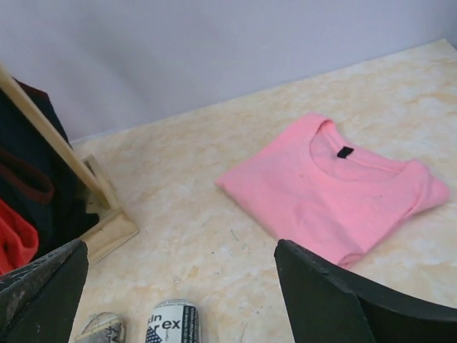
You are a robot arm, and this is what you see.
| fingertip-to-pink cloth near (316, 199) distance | 0.31 metres |
